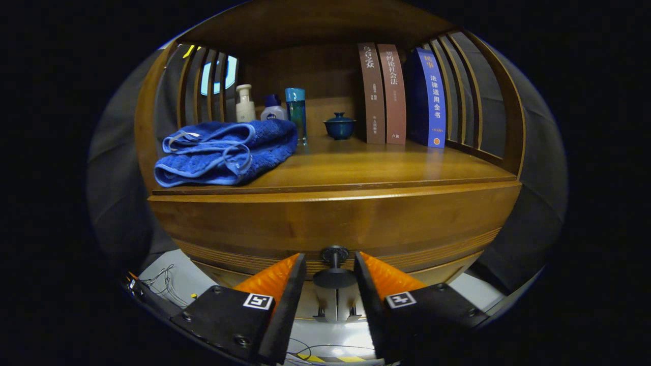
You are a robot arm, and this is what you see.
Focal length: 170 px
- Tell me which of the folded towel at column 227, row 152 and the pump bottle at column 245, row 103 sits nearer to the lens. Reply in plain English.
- Of the two, the folded towel at column 227, row 152 and the pump bottle at column 245, row 103, the one nearest the camera is the folded towel.
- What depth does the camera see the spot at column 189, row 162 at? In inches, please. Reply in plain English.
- The spot at column 189, row 162 appears at a camera distance of 5.3 inches.
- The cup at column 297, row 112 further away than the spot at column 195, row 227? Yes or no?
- yes
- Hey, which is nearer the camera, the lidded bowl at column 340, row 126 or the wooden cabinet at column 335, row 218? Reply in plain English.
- Checking the lidded bowl at column 340, row 126 against the wooden cabinet at column 335, row 218, the one with less depth is the wooden cabinet.
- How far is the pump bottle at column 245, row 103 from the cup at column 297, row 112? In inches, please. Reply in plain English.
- The distance from the pump bottle at column 245, row 103 to the cup at column 297, row 112 is 5.0 inches.
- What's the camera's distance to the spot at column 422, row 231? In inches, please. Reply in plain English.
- The camera is separated from the spot at column 422, row 231 by 5.1 inches.
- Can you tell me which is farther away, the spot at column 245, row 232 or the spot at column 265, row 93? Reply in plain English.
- Depth comparison of the spot at column 245, row 232 and the spot at column 265, row 93: the farther is the spot at column 265, row 93.
